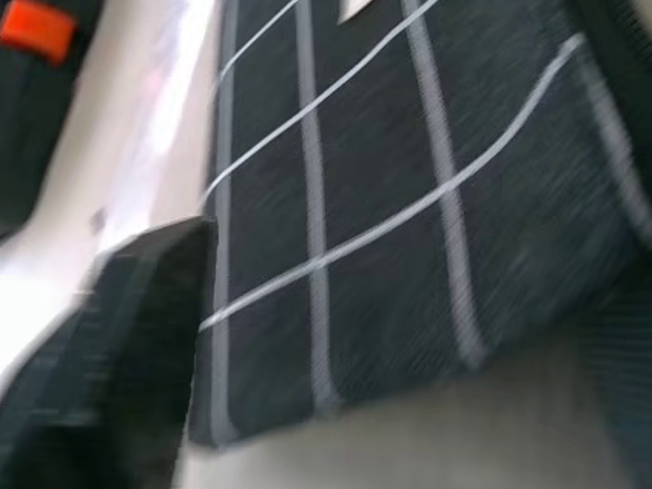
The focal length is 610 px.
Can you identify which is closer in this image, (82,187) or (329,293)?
(329,293)

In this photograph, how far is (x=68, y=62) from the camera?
36.2 centimetres

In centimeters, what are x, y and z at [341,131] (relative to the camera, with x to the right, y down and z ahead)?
(0.3, -2.2, 12.0)

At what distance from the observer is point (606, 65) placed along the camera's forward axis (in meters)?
0.07

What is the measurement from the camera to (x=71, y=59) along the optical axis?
363 millimetres

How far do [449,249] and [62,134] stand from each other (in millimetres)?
325

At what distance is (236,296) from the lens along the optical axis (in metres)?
0.13

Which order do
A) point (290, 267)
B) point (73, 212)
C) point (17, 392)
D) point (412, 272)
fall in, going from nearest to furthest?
1. point (17, 392)
2. point (412, 272)
3. point (290, 267)
4. point (73, 212)

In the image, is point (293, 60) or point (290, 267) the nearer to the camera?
point (290, 267)

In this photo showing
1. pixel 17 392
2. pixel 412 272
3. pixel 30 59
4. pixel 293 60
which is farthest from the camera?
pixel 30 59

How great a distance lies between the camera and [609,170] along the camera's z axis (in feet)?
0.22

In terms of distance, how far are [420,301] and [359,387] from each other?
0.02m

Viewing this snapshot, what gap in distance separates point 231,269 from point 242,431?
3.7 centimetres

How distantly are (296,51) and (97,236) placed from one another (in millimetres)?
154

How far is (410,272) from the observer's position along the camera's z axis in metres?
0.09

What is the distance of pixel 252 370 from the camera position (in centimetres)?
11.9

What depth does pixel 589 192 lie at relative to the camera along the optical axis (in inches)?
2.73

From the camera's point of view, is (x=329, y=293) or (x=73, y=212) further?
(x=73, y=212)

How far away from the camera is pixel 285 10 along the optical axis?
0.516ft

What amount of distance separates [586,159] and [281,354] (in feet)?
0.21

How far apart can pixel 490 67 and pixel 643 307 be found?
4.1 cm

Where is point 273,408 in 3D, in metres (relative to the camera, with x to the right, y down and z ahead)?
(-0.009, 0.029, 0.110)

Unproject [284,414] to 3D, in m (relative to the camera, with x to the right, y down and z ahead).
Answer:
(-0.007, 0.029, 0.107)
